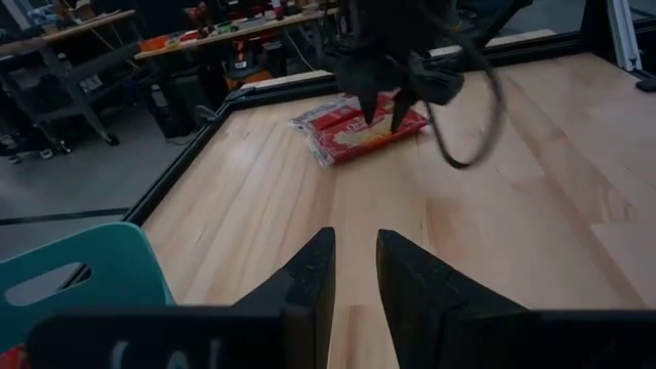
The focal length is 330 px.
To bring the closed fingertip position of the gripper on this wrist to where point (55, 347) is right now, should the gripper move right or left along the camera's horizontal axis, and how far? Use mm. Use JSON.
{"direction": "left", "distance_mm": 39}

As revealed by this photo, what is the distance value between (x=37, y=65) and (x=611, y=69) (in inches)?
164.13

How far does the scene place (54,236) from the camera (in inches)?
83.73

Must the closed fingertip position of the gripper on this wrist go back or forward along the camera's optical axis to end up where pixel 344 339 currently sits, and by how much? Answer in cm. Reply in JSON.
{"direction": "forward", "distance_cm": 16.0}

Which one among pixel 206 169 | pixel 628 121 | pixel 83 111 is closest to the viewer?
pixel 628 121

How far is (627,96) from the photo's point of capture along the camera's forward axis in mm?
456

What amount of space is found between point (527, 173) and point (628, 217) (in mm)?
100

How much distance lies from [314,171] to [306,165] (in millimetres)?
23

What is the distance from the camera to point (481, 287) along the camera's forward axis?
6.7 centimetres

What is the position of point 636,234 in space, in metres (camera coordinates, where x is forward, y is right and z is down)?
(0.287, 0.267, 0.041)

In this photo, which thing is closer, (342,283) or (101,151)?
(342,283)

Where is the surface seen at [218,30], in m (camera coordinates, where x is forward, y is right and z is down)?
(2.705, -0.914, -1.291)

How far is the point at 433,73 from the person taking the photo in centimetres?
38.0

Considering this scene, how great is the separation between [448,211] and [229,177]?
0.329 m

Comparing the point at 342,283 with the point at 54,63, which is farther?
the point at 54,63

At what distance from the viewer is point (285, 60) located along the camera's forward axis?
2913 millimetres

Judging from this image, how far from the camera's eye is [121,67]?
3462 millimetres

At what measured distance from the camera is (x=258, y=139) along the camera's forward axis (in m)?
0.599

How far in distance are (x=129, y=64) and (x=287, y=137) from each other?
3737 millimetres

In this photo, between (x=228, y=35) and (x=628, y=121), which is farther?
(x=228, y=35)

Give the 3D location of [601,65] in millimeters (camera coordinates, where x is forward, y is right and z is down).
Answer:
(551, 455, -206)

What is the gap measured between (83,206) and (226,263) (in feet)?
8.458

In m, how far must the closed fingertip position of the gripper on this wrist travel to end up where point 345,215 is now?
0.280

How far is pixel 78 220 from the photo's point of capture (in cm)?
222.0

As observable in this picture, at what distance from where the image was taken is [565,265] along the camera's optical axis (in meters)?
0.279

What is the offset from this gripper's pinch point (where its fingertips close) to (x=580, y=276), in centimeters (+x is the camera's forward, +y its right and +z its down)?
(15.9, 19.5, 5.3)

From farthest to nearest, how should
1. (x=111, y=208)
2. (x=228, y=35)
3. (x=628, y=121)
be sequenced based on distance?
(x=228, y=35) > (x=111, y=208) > (x=628, y=121)
